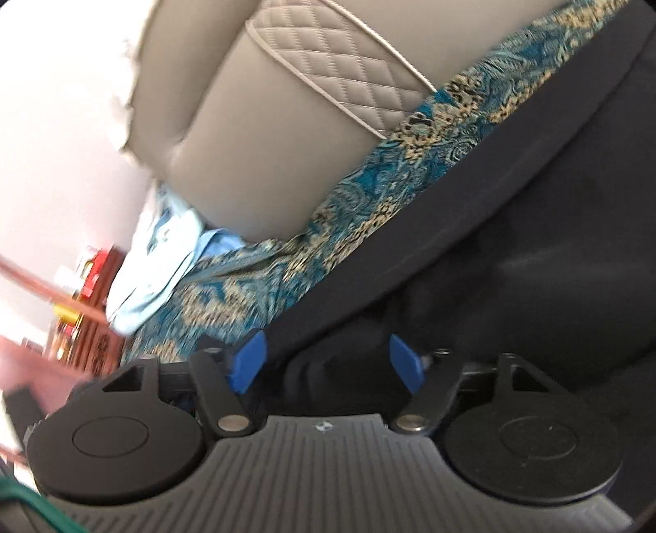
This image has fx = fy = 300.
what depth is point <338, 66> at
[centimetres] 27.1 cm
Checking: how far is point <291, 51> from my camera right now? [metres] 0.272 m
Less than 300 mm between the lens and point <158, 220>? no
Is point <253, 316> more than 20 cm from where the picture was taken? yes
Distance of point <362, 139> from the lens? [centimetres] 32.5 cm
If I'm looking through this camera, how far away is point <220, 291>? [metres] 0.433 m
